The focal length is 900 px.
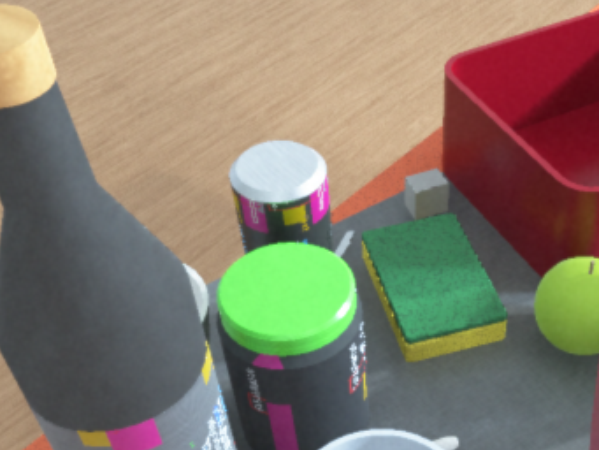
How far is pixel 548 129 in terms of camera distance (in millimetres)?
737

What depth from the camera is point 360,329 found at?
0.47 m

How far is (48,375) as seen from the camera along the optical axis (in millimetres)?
345

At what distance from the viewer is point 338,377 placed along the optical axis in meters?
0.47

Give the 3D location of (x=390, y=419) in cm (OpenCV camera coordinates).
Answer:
(5.5, 11.7, 53.6)

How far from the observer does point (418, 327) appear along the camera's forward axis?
557 millimetres

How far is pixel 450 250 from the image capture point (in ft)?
1.99

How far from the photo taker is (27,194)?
1.038ft

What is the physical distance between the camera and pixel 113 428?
365mm
